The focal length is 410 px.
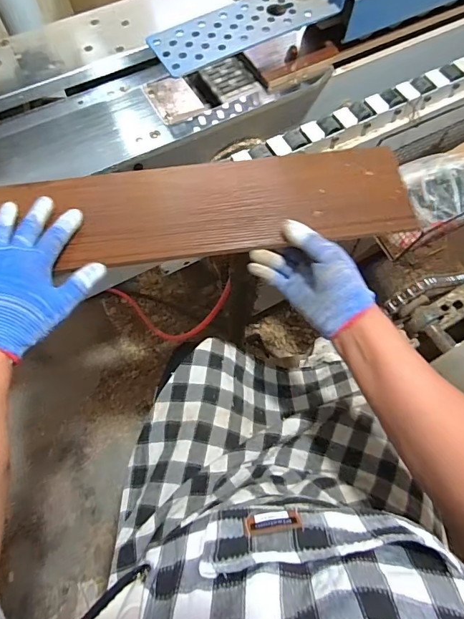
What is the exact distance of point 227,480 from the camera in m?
0.53

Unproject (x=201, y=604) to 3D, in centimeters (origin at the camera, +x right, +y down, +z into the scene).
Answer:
(-1.9, 18.4, 25.3)

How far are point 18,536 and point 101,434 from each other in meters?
0.34

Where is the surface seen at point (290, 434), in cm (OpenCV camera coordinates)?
(8.0, 17.3, 56.5)

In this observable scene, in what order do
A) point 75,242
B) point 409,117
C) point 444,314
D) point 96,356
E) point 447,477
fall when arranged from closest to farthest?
1. point 447,477
2. point 75,242
3. point 409,117
4. point 444,314
5. point 96,356

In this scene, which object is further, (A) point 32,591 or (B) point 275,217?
(A) point 32,591

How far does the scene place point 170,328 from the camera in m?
1.39

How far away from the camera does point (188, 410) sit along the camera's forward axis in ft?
1.88

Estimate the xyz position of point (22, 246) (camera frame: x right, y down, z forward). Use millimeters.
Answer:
(-206, -62, 402)

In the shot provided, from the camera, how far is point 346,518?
1.049 feet

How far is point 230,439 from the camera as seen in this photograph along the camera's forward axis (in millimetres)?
577

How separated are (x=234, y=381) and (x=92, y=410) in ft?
2.60

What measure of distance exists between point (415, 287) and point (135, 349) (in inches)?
36.59

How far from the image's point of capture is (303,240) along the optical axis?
422 millimetres

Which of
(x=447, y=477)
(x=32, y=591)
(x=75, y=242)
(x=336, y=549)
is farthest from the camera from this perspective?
(x=32, y=591)

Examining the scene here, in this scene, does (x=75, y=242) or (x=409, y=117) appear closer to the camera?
(x=75, y=242)

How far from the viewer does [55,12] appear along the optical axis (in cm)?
193.4

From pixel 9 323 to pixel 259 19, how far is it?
17.81 inches

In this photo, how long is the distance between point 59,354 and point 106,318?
0.624ft

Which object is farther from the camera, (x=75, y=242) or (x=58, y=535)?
(x=58, y=535)

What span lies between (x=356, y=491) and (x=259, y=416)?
0.17 meters

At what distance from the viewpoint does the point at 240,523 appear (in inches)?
12.61

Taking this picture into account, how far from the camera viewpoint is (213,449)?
1.810ft
